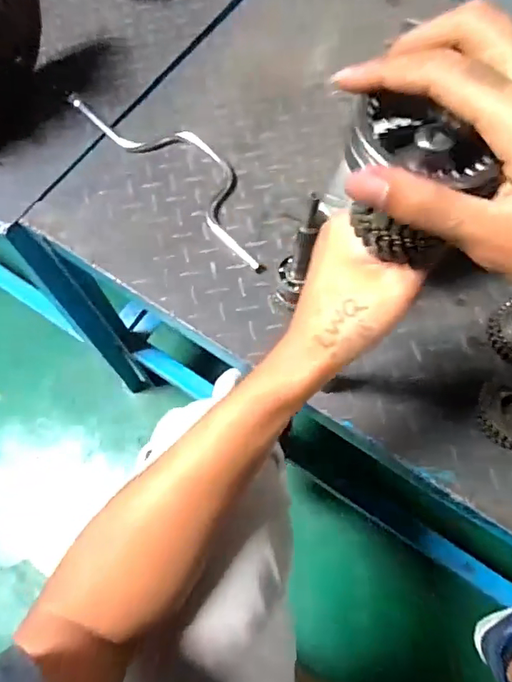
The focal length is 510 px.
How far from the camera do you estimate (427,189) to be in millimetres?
205

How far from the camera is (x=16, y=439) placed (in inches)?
47.82

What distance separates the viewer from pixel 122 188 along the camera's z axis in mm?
630

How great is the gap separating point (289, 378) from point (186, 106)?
0.508 metres

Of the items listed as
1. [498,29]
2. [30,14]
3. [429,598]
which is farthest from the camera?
[429,598]

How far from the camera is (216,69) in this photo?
69.4 centimetres

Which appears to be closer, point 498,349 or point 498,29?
point 498,29

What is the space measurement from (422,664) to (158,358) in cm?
76.1

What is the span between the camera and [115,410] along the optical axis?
4.025 ft

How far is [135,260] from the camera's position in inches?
23.19

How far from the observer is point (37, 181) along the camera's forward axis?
63.9 cm

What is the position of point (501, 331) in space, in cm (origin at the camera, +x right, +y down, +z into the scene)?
(25.7, -1.1, 54.6)

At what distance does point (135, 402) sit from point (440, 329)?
85.0 cm

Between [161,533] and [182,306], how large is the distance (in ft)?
0.924

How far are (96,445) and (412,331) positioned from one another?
92.0 centimetres

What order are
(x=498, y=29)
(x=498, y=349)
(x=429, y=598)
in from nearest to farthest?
1. (x=498, y=29)
2. (x=498, y=349)
3. (x=429, y=598)

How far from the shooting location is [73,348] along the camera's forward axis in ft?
3.955

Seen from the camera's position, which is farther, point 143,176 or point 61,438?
point 61,438

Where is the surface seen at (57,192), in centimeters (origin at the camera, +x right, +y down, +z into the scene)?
(-25.8, -19.3, 63.3)

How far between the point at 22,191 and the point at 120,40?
0.303 metres

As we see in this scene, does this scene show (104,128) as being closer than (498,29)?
No

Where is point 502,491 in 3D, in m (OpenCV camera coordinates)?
(0.229, 0.139, 0.494)

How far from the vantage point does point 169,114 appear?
2.195ft
